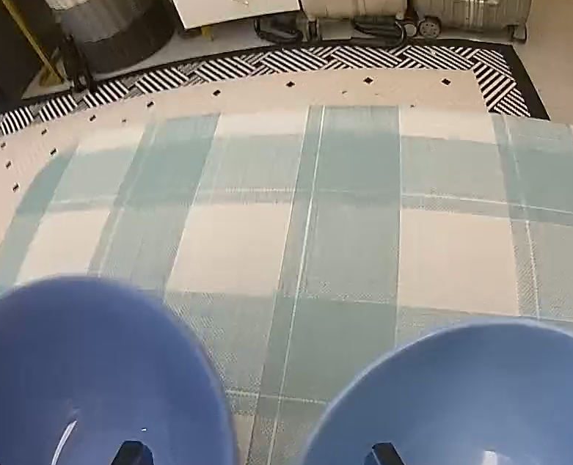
> If I'm looking through this camera, how far away is the point at x=63, y=457 in millimeters?
Approximately 215 mm
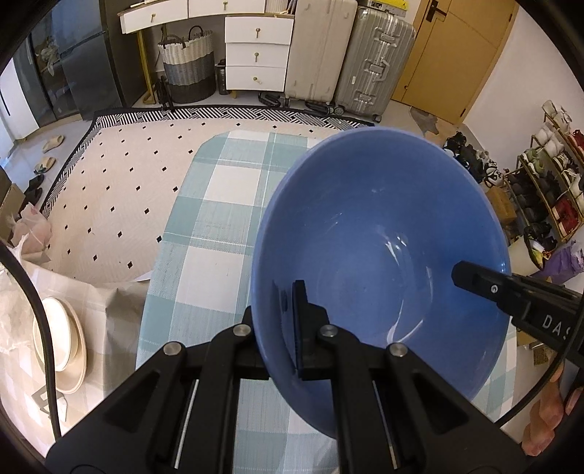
> If I'm looking through this camera, how far away is the point at x=122, y=205 in millimeters?
Approximately 960 mm
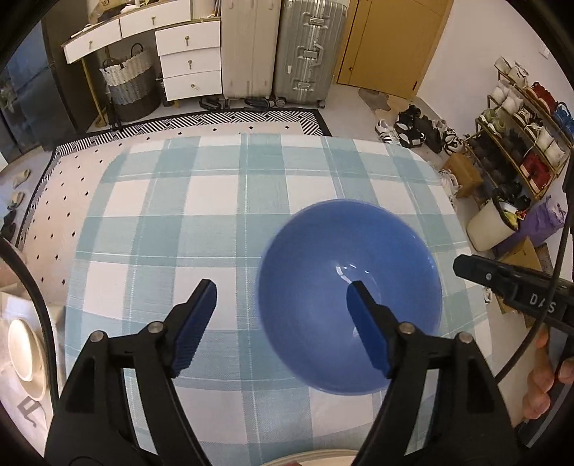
> If I'm looking through this camera, how far away is the point at x=225, y=105 in millimeters?
Approximately 1429 mm
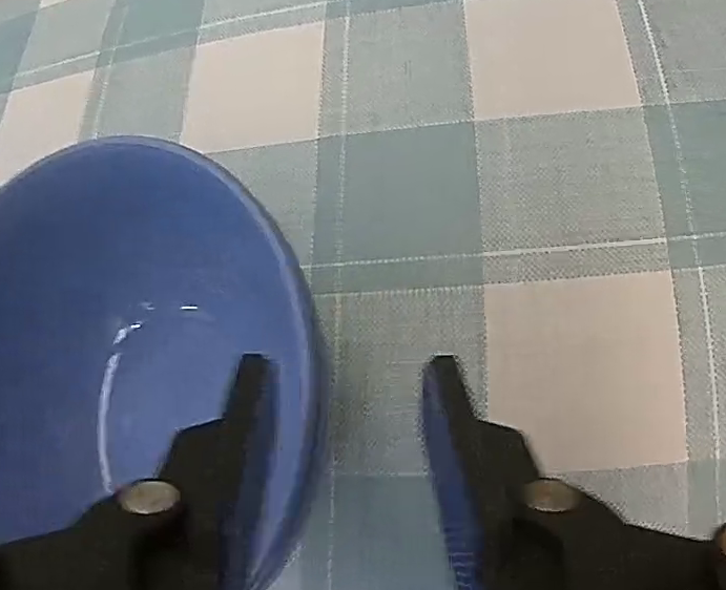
> If I'm looking through this camera, how far away is the point at x=123, y=252 in millimeters?
Approximately 256 mm
